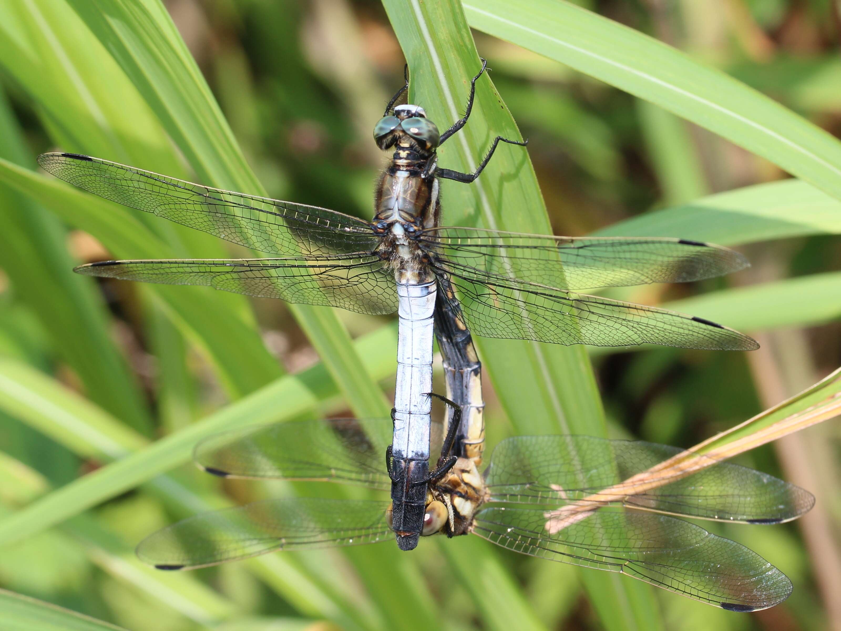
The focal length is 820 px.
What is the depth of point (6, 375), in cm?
11.4
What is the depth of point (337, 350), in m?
0.086
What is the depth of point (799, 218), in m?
0.089
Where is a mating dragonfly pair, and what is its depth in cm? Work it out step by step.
Location: (457, 310)
Endpoints: (39, 162), (786, 580)
Size in pixels = sqrt((786 - 39)^2 + (580 - 162)^2) = 856 px
Actual size: about 9.9 cm
Depth = focal length * actual size / size in pixels = 820 * 9.9 / 856 = 9.5 cm
